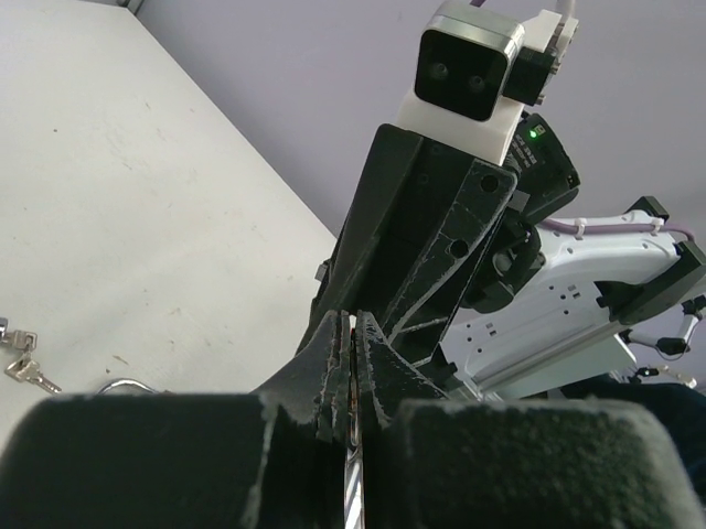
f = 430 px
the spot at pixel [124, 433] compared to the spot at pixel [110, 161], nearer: The spot at pixel [124, 433].
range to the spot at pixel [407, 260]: 191mm.
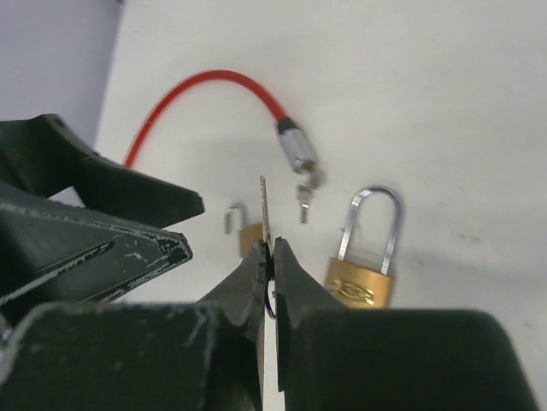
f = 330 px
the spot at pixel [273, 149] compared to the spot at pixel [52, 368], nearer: The spot at pixel [52, 368].
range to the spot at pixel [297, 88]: 366mm.
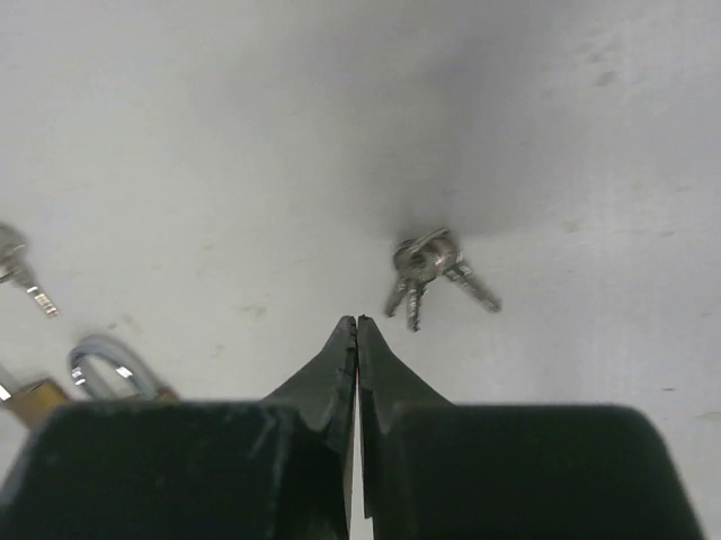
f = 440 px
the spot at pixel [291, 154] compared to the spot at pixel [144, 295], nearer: The spot at pixel [291, 154].
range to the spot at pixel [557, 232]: 157mm.
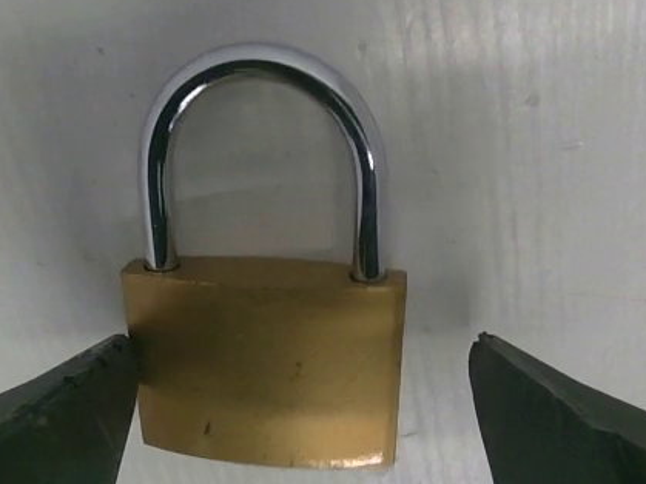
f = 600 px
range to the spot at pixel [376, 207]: 141mm.
